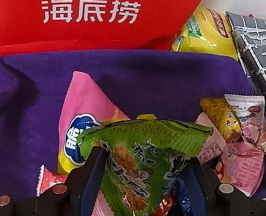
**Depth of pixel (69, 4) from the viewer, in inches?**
It's roughly 6.1 in from the lens.

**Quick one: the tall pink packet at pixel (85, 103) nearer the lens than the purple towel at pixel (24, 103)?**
Yes

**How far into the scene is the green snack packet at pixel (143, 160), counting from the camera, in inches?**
About 3.9 in from the camera.

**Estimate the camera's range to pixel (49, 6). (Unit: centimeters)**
Close to 14.9 cm.

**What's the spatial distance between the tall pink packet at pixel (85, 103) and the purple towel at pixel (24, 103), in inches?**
The distance is about 3.5 in.

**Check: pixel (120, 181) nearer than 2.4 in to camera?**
No

